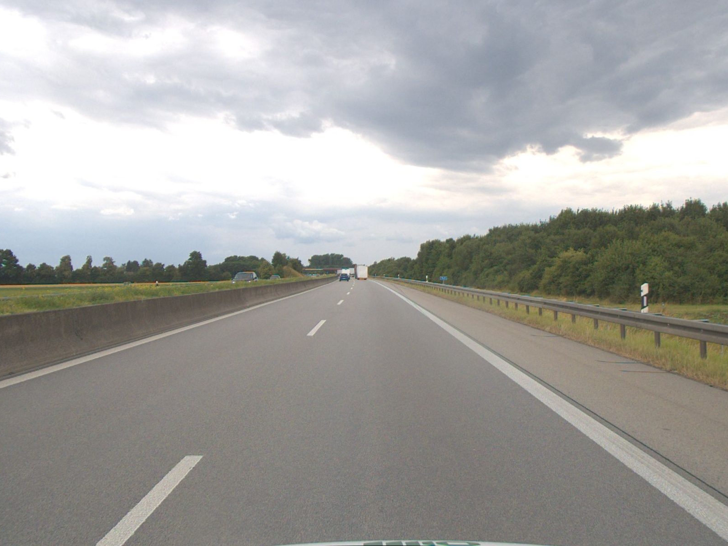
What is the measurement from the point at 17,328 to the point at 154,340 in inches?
204

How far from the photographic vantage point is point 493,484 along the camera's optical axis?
17.8 ft

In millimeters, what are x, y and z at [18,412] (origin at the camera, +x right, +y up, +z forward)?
(-3890, -1500, 8389)

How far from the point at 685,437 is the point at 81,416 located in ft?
20.6

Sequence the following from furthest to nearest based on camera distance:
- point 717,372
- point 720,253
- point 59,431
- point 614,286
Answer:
1. point 614,286
2. point 720,253
3. point 717,372
4. point 59,431

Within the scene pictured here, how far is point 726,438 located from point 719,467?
118 cm

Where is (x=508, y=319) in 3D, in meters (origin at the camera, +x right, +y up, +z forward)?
(4.96, -1.51, 24.98)

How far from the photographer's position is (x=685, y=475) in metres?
5.62

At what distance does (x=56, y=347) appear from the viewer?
512 inches

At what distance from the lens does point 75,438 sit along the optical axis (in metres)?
6.92

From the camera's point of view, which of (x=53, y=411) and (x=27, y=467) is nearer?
(x=27, y=467)

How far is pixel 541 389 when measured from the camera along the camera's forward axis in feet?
32.1

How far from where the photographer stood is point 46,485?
17.8 feet

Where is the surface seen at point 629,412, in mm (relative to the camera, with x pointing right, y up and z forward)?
(2972, -1494, 8174)

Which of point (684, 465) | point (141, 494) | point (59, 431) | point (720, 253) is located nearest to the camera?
point (141, 494)

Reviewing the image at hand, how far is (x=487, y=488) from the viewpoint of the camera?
17.4 feet

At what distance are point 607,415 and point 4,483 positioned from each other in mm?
5858

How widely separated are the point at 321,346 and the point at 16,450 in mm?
9455

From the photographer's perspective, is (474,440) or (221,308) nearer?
(474,440)

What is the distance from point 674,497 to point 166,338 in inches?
572

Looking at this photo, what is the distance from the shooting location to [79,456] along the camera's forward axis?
630cm

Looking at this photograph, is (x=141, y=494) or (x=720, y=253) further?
(x=720, y=253)

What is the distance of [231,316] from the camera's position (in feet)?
87.0
